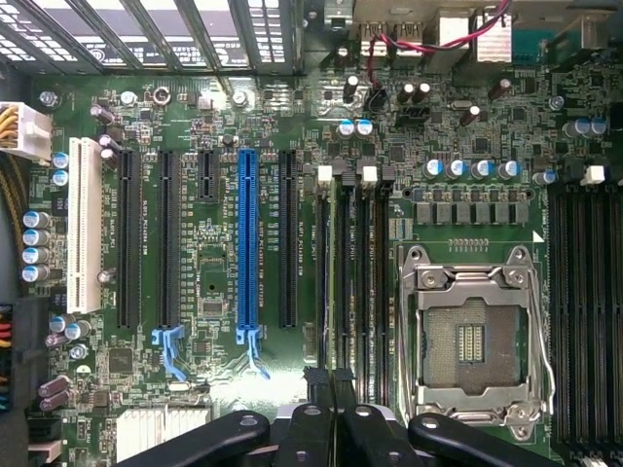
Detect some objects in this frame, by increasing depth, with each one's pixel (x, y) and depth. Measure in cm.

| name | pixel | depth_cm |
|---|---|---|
| cylindrical capacitor | [50, 404] | 18.7 |
| white expansion slot | [84, 232] | 18.8 |
| cylindrical capacitor | [38, 272] | 19.1 |
| cylindrical capacitor | [30, 255] | 19.1 |
| cylindrical capacitor | [58, 324] | 19.1 |
| cylindrical capacitor | [32, 236] | 19.1 |
| cylindrical capacitor | [31, 219] | 19.2 |
| cylindrical capacitor | [60, 383] | 19.4 |
| cylindrical capacitor | [103, 116] | 19.4 |
| cylindrical capacitor | [81, 329] | 19.4 |
| cylindrical capacitor | [407, 90] | 19.5 |
| cylindrical capacitor | [472, 114] | 19.5 |
| cylindrical capacitor | [503, 86] | 19.6 |
| black expansion slot | [128, 223] | 19.6 |
| black expansion slot | [168, 273] | 19.8 |
| cylindrical capacitor | [481, 169] | 19.9 |
| cylindrical capacitor | [433, 167] | 19.9 |
| cylindrical capacitor | [509, 169] | 20.0 |
| cylindrical capacitor | [578, 127] | 20.1 |
| black expansion slot | [287, 164] | 20.1 |

